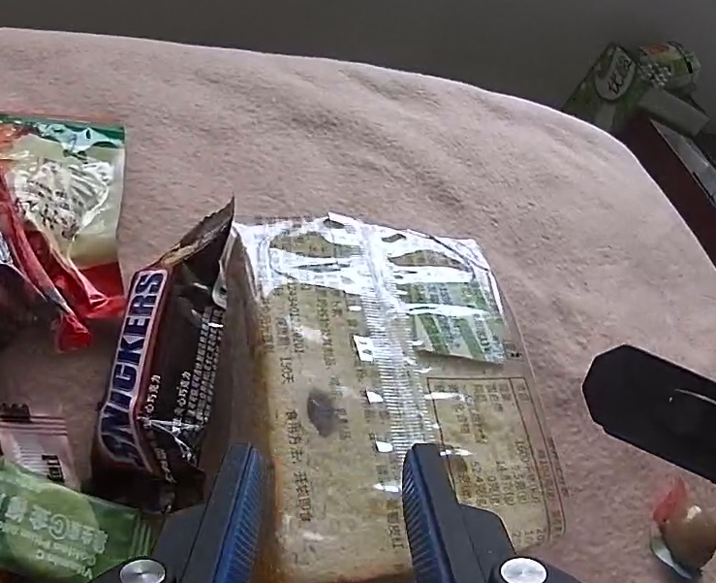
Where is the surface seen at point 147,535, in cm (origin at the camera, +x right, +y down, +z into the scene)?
(-4.9, 5.7, 12.4)

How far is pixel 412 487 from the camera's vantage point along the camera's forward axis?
0.341 ft

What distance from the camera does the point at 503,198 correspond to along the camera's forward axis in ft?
0.976

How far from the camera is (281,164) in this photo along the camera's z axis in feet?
0.788

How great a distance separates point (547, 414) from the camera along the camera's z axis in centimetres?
21.8

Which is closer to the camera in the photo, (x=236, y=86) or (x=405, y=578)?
(x=405, y=578)

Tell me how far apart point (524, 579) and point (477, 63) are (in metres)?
0.850

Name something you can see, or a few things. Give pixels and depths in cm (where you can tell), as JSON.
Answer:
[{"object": "fuzzy pink blanket", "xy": [443, 127], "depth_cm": 31.5}, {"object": "green-and-white pouch", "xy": [16, 184]}, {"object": "pale green candy wrapper", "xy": [35, 527], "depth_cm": 10.6}]

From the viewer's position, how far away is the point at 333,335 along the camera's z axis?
15.4 centimetres

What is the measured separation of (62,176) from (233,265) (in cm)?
7.4

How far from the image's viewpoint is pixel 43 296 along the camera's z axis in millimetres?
125

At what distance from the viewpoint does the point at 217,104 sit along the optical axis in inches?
9.69

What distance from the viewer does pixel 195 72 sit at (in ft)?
0.834

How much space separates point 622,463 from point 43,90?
0.918 ft

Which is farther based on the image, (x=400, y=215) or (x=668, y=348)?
(x=668, y=348)

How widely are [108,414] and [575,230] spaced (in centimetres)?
26.6

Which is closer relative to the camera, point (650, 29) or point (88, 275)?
point (88, 275)

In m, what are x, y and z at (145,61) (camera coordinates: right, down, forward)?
(-0.095, -0.105, 0.245)
